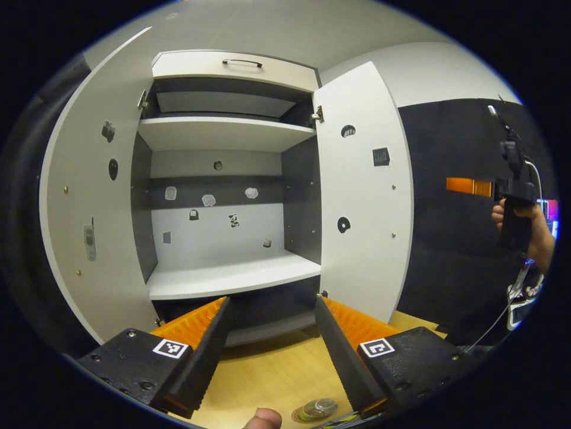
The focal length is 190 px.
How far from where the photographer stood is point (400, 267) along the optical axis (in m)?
0.28

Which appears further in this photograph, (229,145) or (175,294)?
(229,145)

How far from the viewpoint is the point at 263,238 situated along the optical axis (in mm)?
712

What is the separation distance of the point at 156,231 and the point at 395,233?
65.9 cm

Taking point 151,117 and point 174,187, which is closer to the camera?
point 151,117

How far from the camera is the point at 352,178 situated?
0.38 m

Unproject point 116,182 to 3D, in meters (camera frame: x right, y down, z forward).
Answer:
(-0.267, -0.060, 0.211)

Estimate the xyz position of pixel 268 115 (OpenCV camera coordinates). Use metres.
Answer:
(-0.063, -0.460, 0.684)

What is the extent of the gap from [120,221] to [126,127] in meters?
0.19

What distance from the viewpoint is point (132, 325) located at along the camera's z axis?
0.17 metres

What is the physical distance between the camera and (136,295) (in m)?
0.23

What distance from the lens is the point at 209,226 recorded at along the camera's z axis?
611 millimetres

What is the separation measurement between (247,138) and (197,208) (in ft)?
1.01

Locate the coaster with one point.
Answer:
[304,415]

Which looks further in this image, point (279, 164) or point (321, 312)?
point (279, 164)

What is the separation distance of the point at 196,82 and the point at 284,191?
0.53 metres

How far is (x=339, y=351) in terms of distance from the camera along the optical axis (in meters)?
0.07

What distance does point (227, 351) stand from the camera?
443 mm
